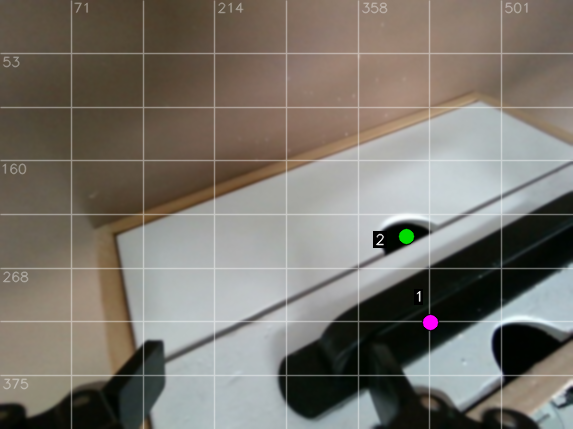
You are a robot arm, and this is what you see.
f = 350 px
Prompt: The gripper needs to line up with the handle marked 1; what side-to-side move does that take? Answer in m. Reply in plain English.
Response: About 0.076 m to the right.

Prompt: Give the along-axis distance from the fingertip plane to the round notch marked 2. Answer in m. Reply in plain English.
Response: About 0.066 m.

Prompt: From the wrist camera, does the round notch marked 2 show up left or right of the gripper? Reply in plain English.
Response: I'm going with right.

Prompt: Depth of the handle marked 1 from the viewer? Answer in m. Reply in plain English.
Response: The handle marked 1 sits about 0.162 m away.

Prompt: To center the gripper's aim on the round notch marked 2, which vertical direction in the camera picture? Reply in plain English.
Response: It has to go up to point at the round notch marked 2.

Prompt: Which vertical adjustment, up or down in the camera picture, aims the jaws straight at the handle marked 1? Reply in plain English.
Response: Go up.

